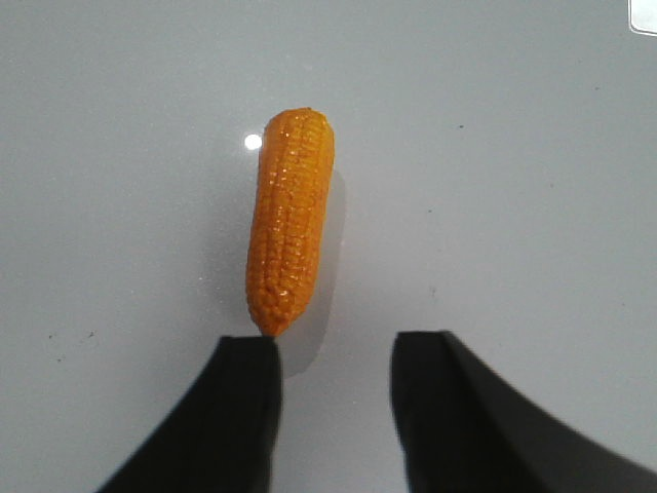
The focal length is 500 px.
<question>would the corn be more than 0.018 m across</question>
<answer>yes</answer>
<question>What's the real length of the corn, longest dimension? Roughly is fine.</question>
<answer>0.13 m</answer>
